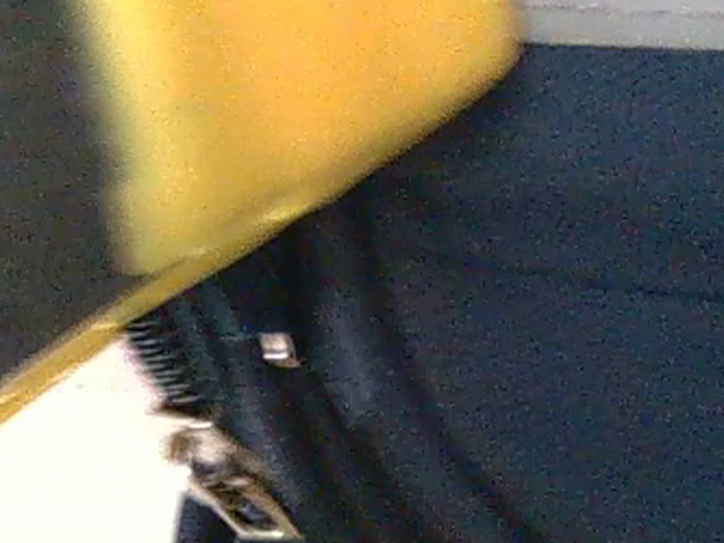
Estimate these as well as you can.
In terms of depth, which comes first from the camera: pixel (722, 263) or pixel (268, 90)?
Pixel (268, 90), it seems.

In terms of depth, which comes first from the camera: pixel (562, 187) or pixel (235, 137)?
Pixel (235, 137), it seems.

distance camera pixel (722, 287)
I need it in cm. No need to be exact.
8 centimeters.

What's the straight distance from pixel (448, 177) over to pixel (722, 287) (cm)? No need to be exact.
It's about 3 centimeters.

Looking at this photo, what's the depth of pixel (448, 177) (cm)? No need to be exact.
Roughly 8 centimeters.

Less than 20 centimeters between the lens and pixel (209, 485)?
Yes.

